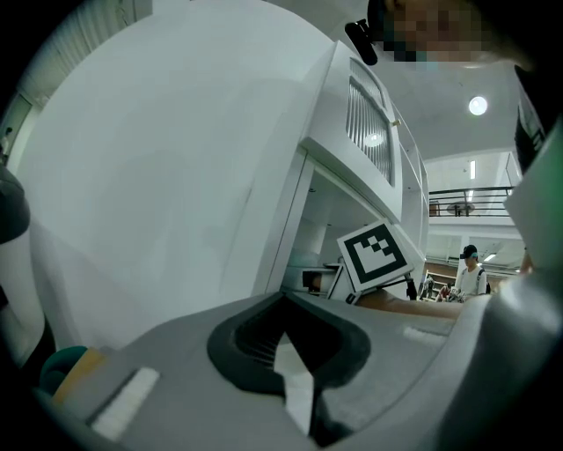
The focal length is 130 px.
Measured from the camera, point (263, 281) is 131 millimetres away.
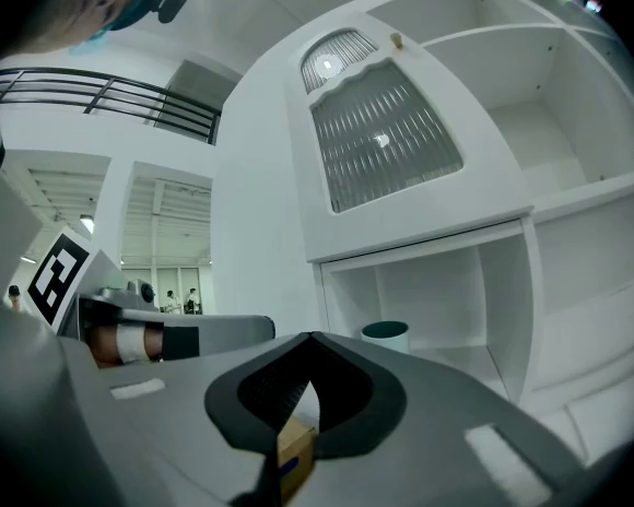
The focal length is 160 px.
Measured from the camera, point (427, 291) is 351 millimetres away.
